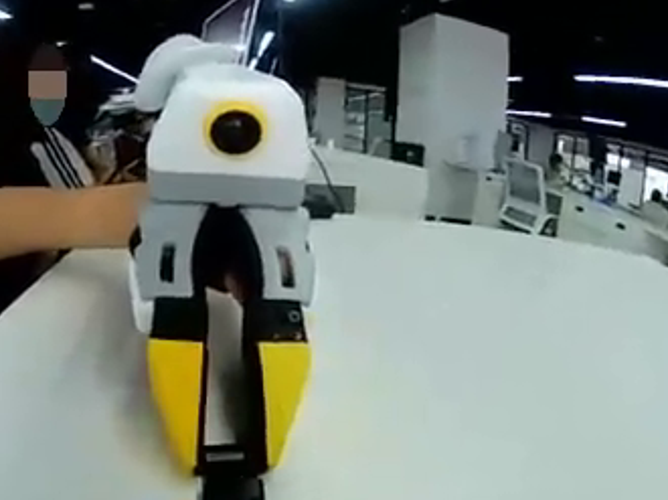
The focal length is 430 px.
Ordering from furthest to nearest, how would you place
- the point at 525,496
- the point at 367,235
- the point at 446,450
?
the point at 367,235 → the point at 446,450 → the point at 525,496

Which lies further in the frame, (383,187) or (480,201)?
(480,201)

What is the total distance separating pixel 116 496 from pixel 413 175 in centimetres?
219.6

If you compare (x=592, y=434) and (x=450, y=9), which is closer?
(x=592, y=434)

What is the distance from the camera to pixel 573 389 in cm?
21.3

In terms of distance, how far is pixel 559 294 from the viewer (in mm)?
388

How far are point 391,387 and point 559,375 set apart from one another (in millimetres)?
117

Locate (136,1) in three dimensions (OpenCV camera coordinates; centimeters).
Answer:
(-202.9, -303.9, 397.4)

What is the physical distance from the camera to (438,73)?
4.580 meters

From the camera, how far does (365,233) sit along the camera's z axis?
52.0 centimetres

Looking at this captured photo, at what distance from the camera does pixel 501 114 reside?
4768mm

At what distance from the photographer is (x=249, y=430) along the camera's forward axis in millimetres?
154

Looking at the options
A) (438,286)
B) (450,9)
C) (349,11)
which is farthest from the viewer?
(349,11)

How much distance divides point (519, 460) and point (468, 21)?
18.105 ft

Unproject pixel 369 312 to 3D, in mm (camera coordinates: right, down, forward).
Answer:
(24, 41, 284)

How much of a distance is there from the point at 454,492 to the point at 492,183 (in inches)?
151.65

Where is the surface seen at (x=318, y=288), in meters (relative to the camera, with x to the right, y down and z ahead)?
(-0.011, 0.029, 0.320)

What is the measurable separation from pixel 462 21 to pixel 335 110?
2.104 metres

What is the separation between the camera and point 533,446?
0.529 ft

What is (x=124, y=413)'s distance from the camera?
0.491 feet

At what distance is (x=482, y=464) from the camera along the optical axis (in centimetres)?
14.8

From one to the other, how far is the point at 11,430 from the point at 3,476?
0.095 ft

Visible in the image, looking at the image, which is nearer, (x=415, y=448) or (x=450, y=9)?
(x=415, y=448)
